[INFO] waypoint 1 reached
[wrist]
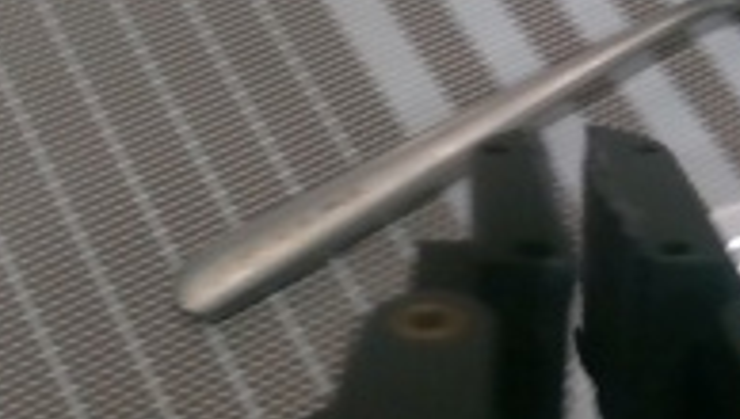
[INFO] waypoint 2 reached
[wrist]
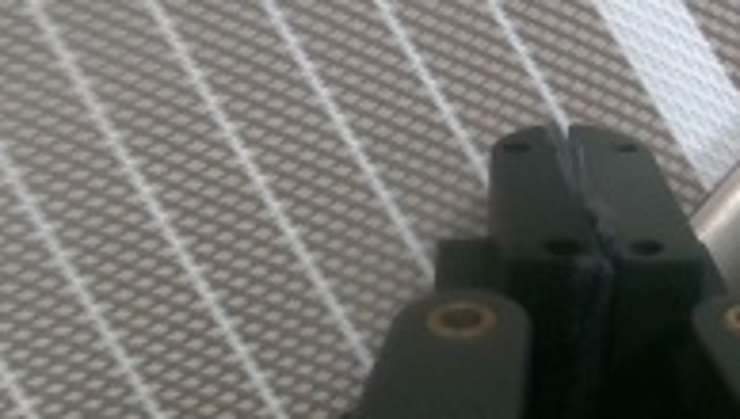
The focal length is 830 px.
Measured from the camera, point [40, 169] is 4.3 inches away.
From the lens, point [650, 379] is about 3.1 inches away.
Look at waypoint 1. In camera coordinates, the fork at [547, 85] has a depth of 6.7 inches.
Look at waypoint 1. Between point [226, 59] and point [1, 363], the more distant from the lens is point [226, 59].
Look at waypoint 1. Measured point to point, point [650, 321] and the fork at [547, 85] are 3.9 inches apart.
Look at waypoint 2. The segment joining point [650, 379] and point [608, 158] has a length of 1.0 inches.
